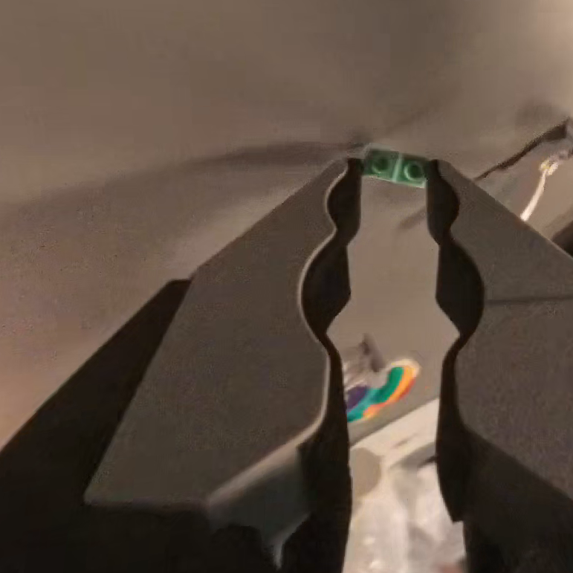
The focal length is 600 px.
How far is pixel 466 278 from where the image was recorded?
0.315 ft

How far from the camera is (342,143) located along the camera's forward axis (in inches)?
5.80

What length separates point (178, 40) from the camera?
0.106 m

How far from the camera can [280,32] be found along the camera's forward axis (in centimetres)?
11.1

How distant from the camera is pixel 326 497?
0.082m

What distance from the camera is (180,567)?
0.219 ft
